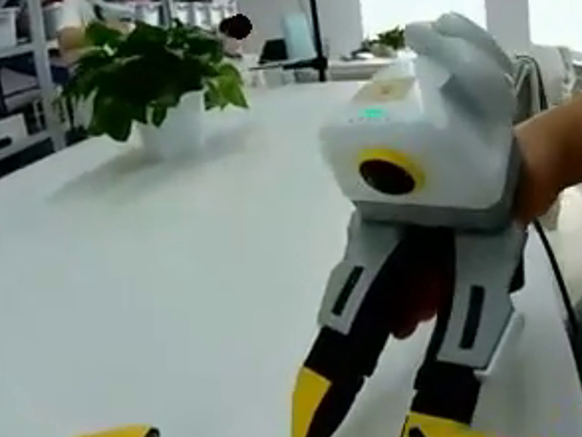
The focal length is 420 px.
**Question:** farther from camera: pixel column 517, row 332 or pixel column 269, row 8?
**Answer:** Pixel column 269, row 8.

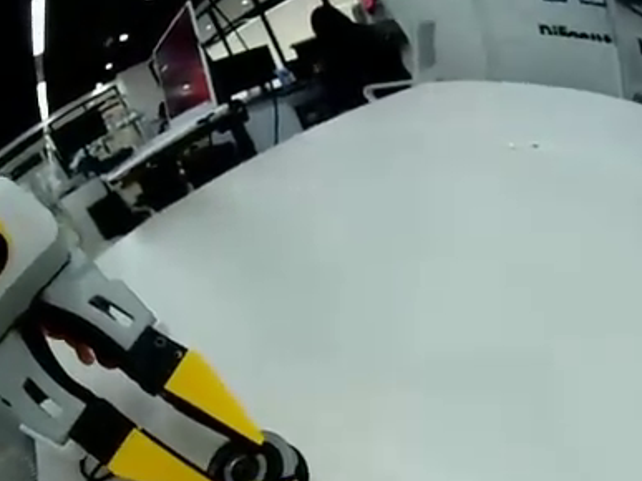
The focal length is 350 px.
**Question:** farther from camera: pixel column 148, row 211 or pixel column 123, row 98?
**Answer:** Pixel column 123, row 98.

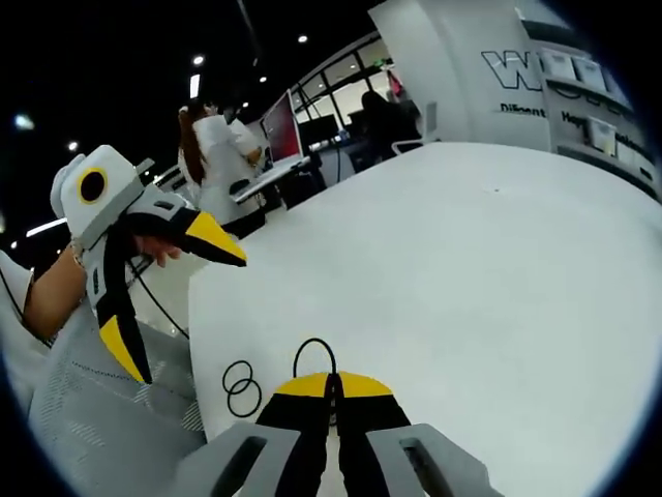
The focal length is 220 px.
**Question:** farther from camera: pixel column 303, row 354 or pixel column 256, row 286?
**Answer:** Pixel column 256, row 286.

